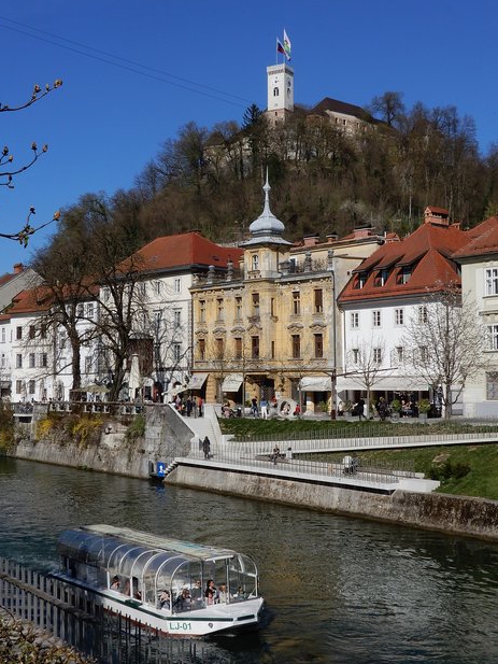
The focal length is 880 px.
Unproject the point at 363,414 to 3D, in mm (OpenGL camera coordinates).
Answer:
(6797, -4937, -52280)

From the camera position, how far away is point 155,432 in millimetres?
50045

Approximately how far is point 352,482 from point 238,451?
1066 cm

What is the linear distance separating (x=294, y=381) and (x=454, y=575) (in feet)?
125

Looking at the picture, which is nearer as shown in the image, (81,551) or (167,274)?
(81,551)

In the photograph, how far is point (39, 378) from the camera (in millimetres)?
72736

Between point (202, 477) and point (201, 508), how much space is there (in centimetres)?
621

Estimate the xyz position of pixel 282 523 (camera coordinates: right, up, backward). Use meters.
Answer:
(1.28, -7.34, -33.60)

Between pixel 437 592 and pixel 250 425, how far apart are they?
28.8m

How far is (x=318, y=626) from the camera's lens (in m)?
21.0

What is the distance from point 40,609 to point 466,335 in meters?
38.3

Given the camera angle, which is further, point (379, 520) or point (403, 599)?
point (379, 520)

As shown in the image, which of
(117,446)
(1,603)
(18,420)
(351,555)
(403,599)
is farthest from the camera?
(18,420)

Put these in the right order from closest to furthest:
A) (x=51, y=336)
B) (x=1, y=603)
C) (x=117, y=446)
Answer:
1. (x=1, y=603)
2. (x=117, y=446)
3. (x=51, y=336)

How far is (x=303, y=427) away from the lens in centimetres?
4864

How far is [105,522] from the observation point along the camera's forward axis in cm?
3444

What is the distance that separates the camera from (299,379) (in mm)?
62649

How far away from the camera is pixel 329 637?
66.2 feet

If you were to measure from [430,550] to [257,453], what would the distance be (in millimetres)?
16131

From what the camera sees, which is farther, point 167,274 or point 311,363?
point 167,274

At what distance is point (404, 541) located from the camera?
29.9 m

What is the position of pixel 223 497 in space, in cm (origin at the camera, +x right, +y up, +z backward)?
(-119, -763, -4042)

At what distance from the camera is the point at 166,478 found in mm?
46464
